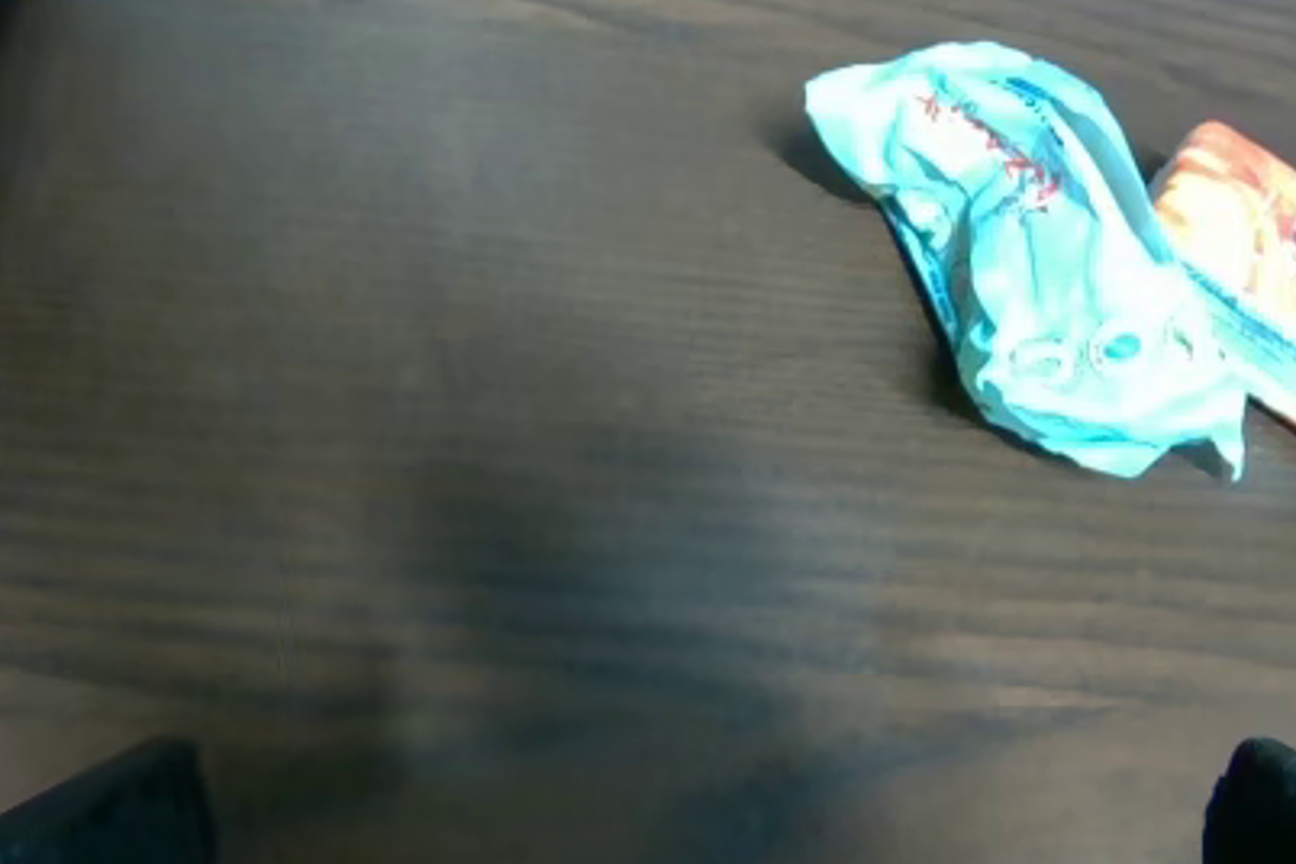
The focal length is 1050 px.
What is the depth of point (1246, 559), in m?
0.23
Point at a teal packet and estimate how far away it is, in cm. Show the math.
Pixel: (972, 137)
Edge pixels: (922, 49), (1157, 457)
Size in the image = √((1157 - 922)² + (457 - 49)²) = 471 px
True size ≈ 10.3 cm
Depth = focal length · true size / size in the image = 1050 · 10.3 / 471 = 23.0 cm
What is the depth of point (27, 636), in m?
0.17
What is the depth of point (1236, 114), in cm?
30.4
